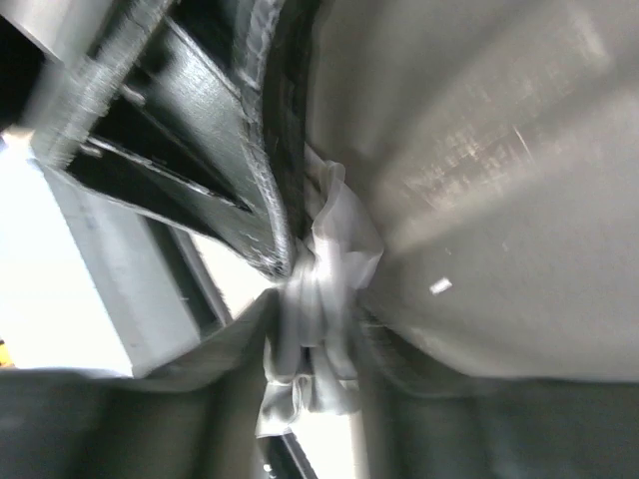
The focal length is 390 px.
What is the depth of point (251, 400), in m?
0.077
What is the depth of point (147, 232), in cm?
24.3
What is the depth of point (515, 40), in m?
0.096
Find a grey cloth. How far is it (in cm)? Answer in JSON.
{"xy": [310, 369], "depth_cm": 13.1}
